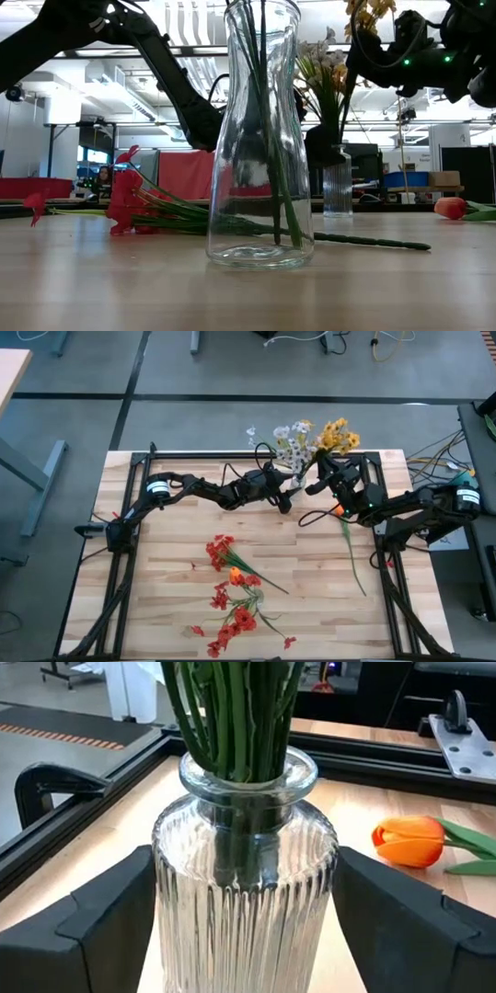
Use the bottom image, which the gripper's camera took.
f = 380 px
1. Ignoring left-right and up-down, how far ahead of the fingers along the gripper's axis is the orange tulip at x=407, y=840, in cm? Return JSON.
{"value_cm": 12.7}
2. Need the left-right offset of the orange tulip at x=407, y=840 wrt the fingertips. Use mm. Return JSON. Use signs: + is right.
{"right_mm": 119}
